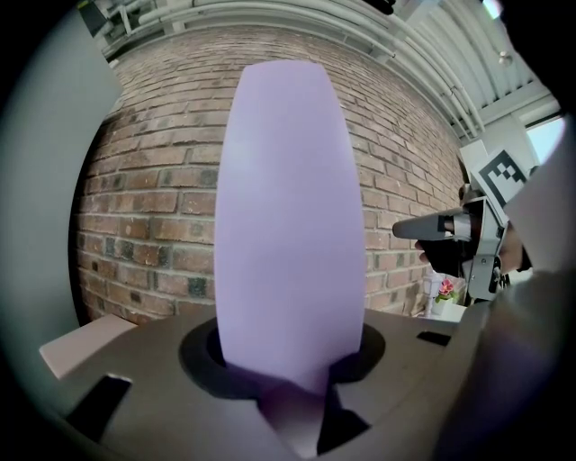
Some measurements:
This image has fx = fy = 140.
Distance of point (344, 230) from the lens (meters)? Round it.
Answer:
Maybe 0.07 m.
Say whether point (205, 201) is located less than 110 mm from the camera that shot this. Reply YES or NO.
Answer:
NO
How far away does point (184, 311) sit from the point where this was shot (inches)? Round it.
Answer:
Approximately 9 in.
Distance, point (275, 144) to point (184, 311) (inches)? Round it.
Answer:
About 14 in.
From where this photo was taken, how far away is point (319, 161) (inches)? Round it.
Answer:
3 in from the camera.
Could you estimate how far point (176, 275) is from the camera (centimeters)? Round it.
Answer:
It's roughly 23 cm from the lens.
